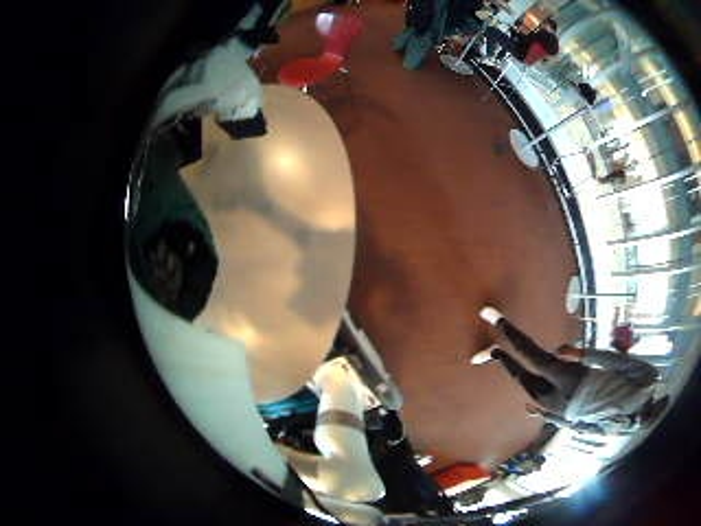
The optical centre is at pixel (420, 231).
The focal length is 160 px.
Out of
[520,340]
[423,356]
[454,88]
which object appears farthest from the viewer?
[454,88]

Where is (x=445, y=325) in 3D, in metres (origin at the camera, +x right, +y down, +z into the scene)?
(0.187, 0.705, 1.124)

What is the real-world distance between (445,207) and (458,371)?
138.1 centimetres

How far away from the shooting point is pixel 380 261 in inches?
41.60

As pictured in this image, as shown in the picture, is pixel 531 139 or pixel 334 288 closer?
pixel 334 288

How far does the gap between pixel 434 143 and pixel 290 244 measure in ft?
4.681

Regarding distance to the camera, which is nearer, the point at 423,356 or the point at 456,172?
the point at 423,356

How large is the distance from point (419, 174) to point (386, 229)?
1.688 feet

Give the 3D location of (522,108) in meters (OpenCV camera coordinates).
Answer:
(1.471, -1.783, 1.764)

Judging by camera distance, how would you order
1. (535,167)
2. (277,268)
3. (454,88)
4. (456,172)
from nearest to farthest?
(277,268)
(456,172)
(454,88)
(535,167)

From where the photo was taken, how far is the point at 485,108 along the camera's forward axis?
1.755 m

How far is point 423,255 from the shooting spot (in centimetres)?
116.2

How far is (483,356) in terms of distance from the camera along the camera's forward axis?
1114 millimetres

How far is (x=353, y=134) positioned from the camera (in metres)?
1.135

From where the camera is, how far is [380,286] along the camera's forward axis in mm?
1026

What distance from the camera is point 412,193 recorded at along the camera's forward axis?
3.982 feet

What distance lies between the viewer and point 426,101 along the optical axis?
1435 mm

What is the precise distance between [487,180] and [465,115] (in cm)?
84.9

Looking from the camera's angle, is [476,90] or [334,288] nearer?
[334,288]

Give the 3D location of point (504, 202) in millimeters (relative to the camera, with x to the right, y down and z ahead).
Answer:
(842, -289, 1521)

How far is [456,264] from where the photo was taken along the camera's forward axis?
1235 mm

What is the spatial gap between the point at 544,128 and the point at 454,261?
2296 mm

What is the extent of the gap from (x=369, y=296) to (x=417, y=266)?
15.14 inches
